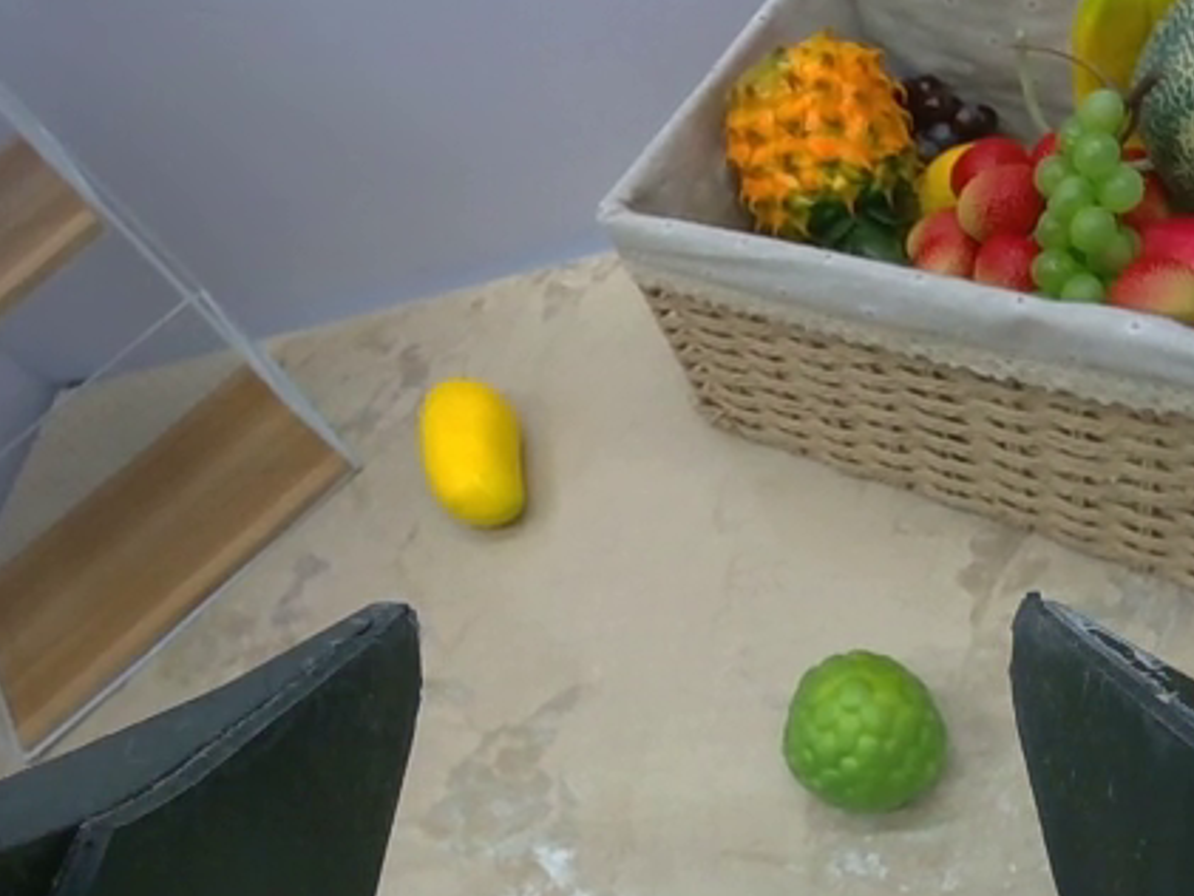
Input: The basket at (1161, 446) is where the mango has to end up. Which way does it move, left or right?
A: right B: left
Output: A
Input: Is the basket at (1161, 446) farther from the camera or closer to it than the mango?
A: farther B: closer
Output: B
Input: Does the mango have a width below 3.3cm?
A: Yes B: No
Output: B
